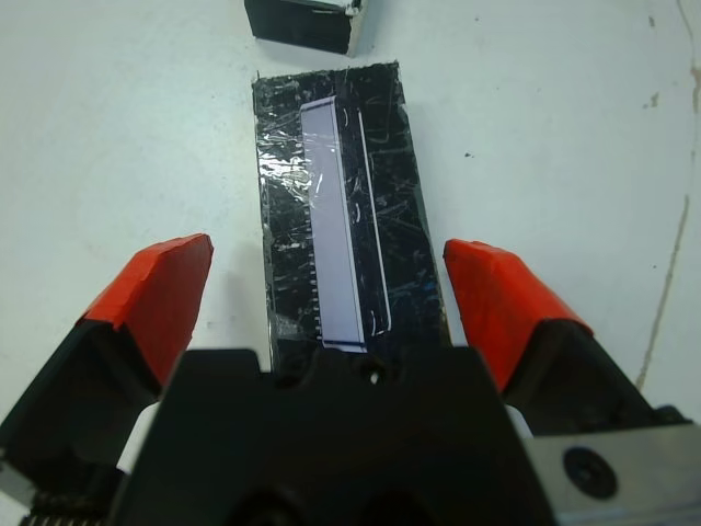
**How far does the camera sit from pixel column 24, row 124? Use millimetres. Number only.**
148

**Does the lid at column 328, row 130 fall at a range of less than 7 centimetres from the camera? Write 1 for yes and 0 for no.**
0

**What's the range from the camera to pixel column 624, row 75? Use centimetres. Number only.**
14.5

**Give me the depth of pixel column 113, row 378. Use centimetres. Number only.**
7.5

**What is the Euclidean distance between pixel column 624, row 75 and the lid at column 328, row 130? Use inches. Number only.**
5.7

